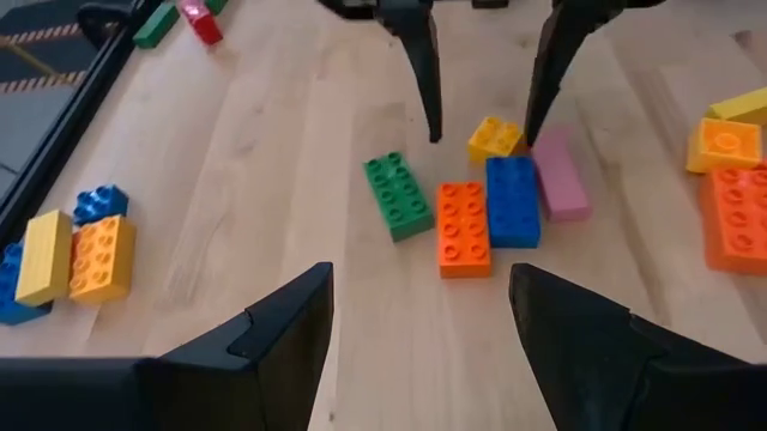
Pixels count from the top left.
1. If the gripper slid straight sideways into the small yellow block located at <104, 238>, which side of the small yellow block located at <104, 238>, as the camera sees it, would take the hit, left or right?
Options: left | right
right
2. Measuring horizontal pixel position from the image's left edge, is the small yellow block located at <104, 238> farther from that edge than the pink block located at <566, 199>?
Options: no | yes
no
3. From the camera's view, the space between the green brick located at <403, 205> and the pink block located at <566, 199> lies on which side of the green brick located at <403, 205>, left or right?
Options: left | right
right
